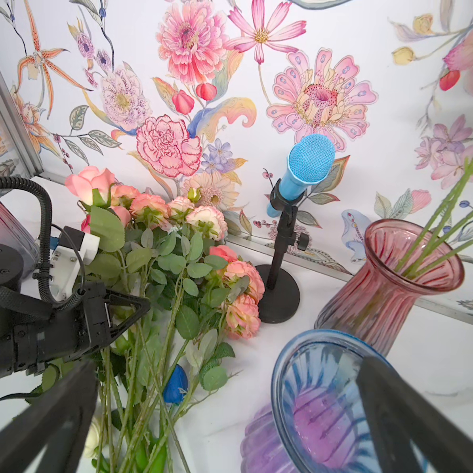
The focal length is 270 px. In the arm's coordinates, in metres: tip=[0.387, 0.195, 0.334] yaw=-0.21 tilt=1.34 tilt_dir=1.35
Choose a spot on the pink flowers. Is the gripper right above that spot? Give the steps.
Pink flowers: at (167, 267)
Spot straight below the gripper: below the image
Error right in the image ≈ -0.091 m
Error up in the image ≈ 0.260 m
Image right, in the arm's axes = (cos(yaw), sin(yaw)) = (cos(-0.21), sin(-0.21)) = (0.978, -0.208)
Image up, in the arm's axes = (-sin(yaw), cos(yaw)) = (0.208, 0.978)
Move = error right × image right + error up × image up = -0.091 × (0.978, -0.208) + 0.260 × (0.208, 0.978) = (-0.035, 0.273) m
Target = tip + move = (0.387, 0.195) + (-0.035, 0.273) = (0.352, 0.468) m
Length of the move = √((-0.035)² + 0.273²) = 0.275 m
Lined up (within 0.02 m)? 0.275 ≥ 0.02, so no
